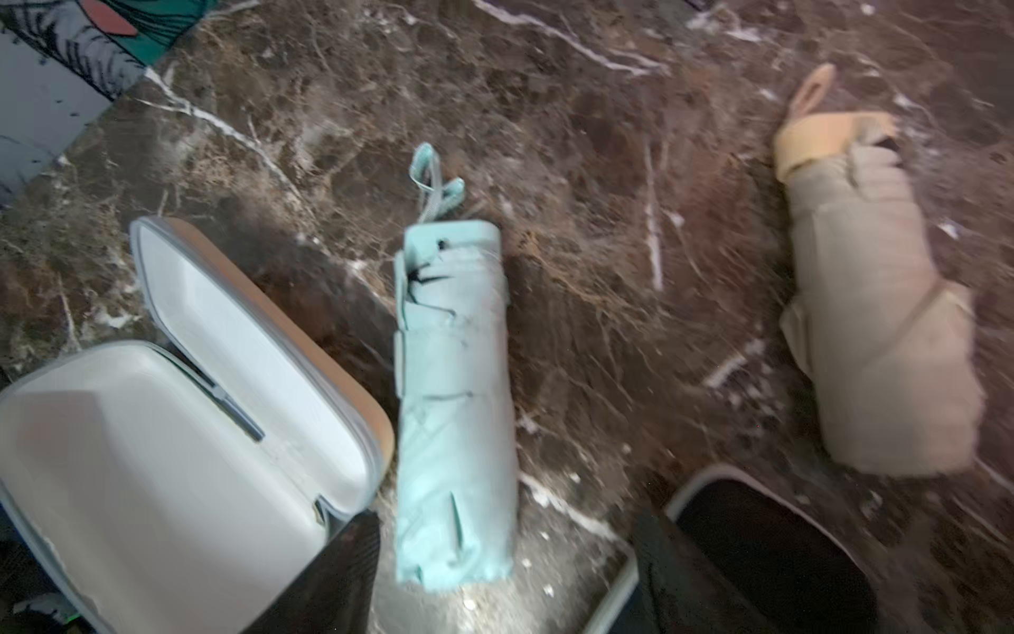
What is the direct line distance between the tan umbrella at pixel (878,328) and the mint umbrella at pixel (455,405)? 187 millimeters.
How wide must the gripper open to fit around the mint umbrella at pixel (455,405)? 55 millimeters.
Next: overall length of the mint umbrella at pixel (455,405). 201 millimeters.
